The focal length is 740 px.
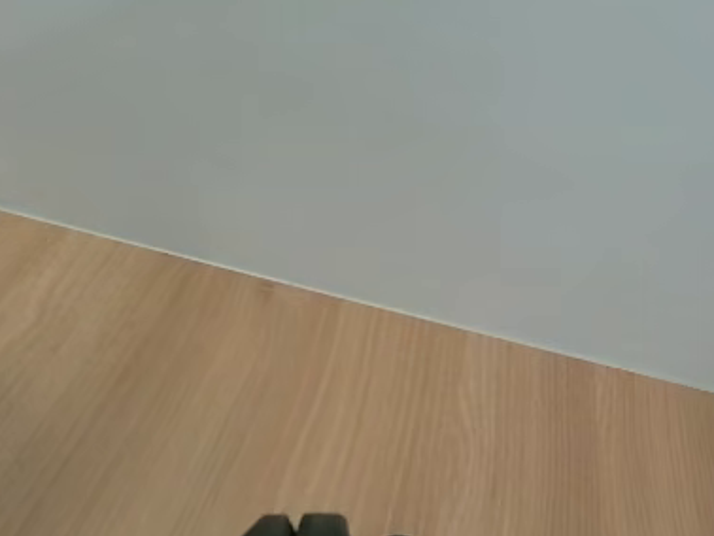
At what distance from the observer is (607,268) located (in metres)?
0.42

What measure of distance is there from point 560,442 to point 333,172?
7.88 inches

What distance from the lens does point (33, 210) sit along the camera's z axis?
0.49 meters

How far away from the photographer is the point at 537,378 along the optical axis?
44.3 centimetres

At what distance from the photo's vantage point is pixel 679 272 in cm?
41.2

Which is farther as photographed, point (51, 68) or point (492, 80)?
point (51, 68)

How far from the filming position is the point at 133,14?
393 mm

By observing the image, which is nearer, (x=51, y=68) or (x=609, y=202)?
(x=609, y=202)

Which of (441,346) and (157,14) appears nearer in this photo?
(157,14)

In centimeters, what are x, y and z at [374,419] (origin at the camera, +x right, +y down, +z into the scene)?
(1.0, 8.4, 39.8)

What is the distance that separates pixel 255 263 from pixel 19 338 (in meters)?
0.14

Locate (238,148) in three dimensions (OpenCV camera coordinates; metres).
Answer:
(-0.066, -0.067, 0.427)

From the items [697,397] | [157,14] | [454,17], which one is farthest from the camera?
[697,397]

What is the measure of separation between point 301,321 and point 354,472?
0.379 feet

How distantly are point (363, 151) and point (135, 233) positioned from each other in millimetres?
168

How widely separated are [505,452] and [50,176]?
323 mm

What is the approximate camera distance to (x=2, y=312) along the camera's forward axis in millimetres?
420

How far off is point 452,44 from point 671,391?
25.6 centimetres

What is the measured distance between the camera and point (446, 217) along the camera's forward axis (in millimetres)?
424

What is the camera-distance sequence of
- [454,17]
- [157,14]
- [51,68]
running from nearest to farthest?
1. [454,17]
2. [157,14]
3. [51,68]

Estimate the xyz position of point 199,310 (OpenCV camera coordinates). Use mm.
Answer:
(-95, 26, 445)

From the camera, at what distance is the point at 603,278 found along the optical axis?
42.6 centimetres

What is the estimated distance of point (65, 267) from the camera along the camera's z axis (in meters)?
0.46
